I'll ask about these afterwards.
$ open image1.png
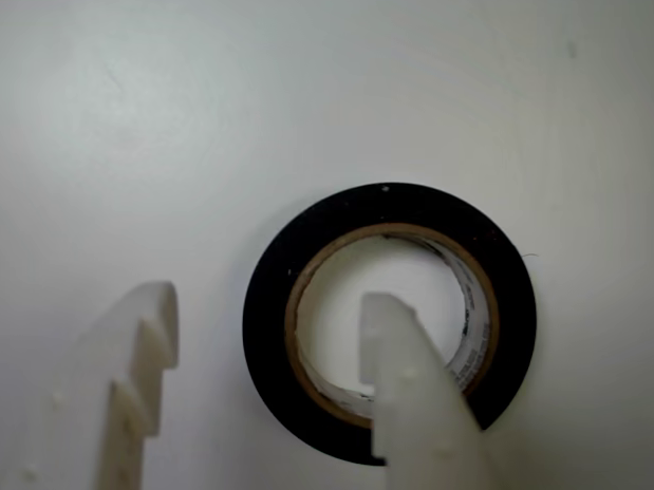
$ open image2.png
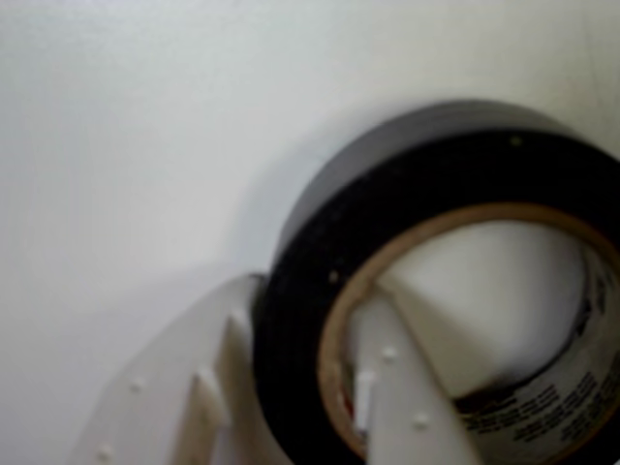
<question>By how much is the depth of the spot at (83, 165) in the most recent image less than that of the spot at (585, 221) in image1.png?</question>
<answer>38 mm</answer>
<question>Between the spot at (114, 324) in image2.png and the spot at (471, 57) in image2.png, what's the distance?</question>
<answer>approximately 187 mm</answer>
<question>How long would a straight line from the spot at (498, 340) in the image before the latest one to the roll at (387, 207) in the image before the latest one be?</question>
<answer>approximately 82 mm</answer>
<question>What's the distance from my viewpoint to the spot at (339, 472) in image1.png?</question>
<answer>approximately 133 mm</answer>
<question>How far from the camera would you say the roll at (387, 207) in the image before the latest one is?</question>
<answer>approximately 121 mm</answer>
